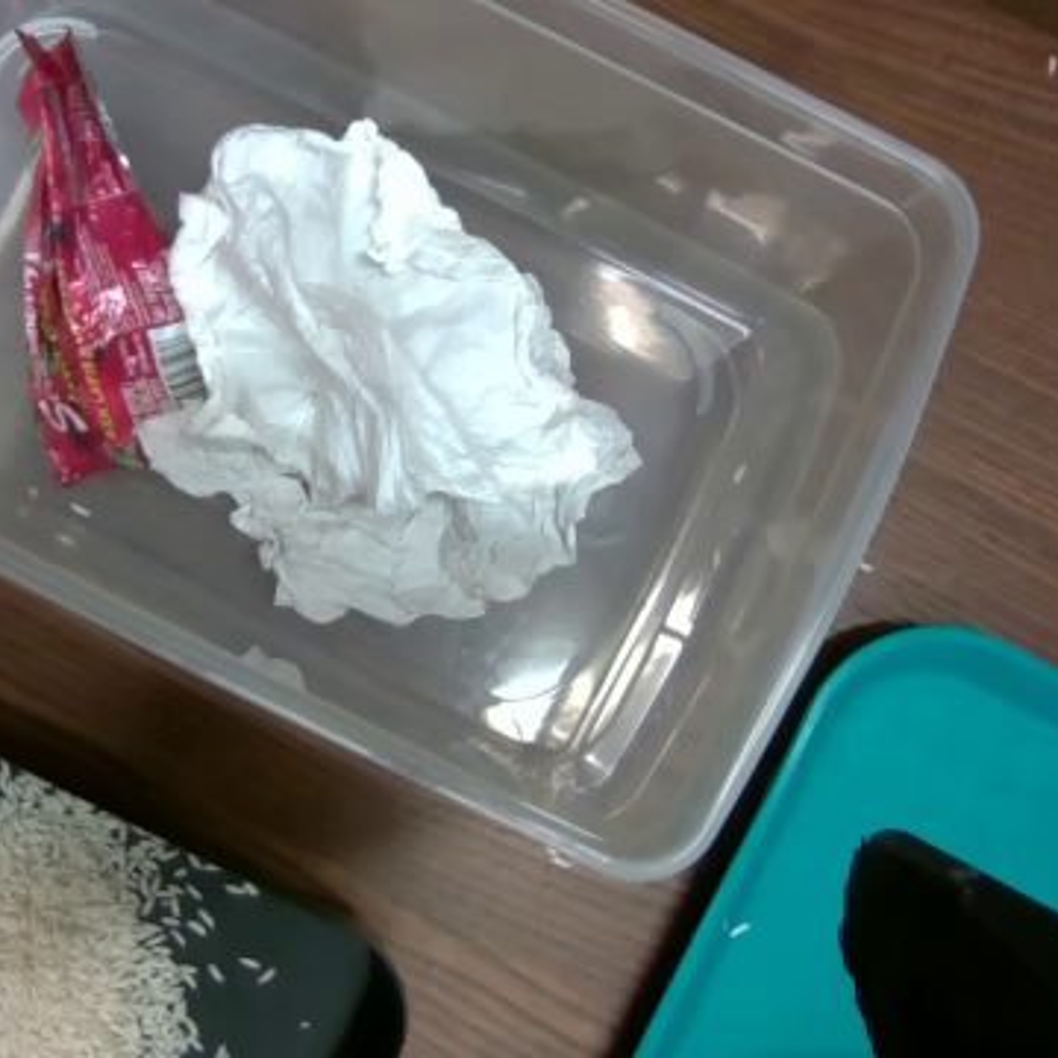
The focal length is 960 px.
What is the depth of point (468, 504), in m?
0.299
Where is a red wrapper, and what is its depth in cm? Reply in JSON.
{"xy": [107, 336], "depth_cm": 29.9}
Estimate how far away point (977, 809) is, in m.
0.313
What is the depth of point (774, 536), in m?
0.317
